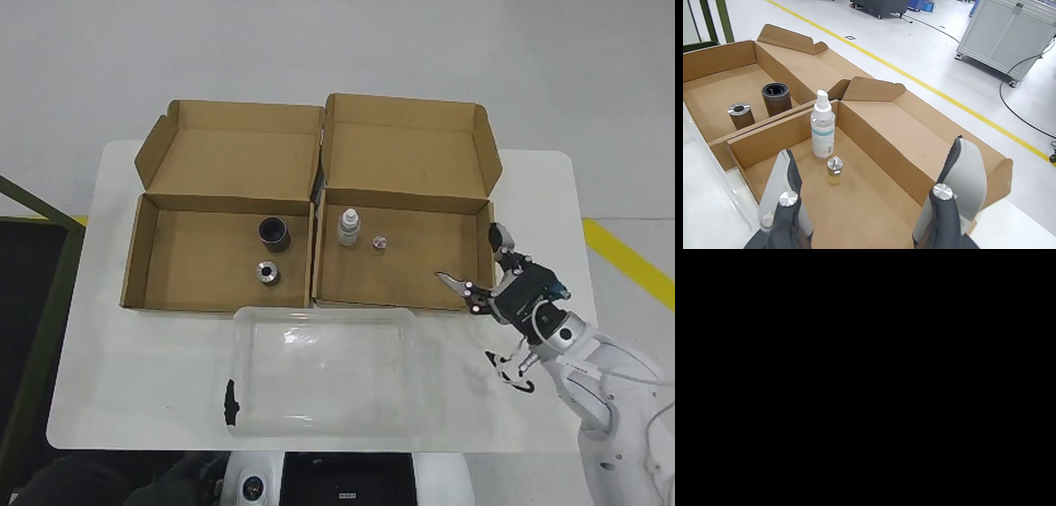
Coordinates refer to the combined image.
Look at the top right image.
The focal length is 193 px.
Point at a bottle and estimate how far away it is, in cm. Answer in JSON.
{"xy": [822, 131], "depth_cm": 31.8}
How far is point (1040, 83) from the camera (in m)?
2.888
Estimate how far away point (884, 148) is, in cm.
35.9
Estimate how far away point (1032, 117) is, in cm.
204.0
